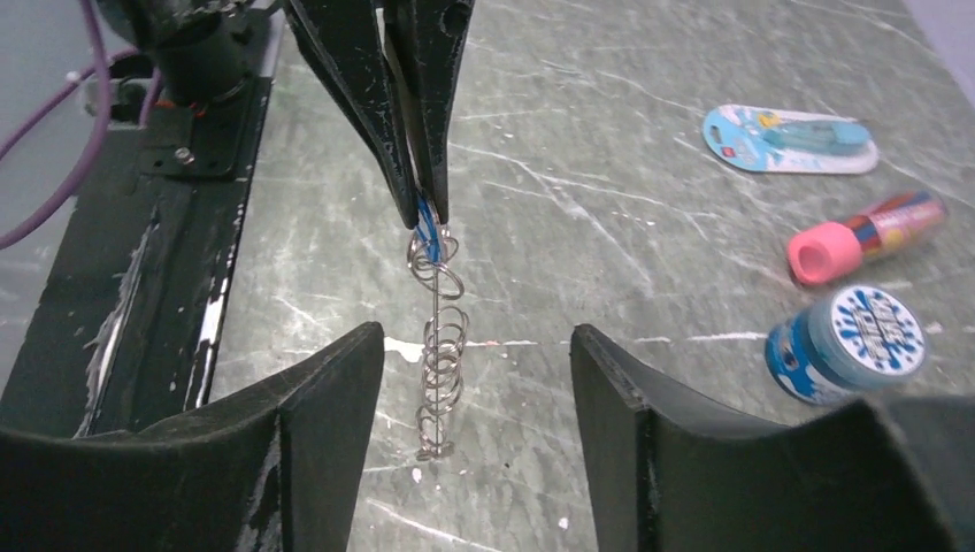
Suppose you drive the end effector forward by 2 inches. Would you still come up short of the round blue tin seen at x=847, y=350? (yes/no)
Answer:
Yes
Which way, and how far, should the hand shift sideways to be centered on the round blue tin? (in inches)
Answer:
Right: 8.5 inches
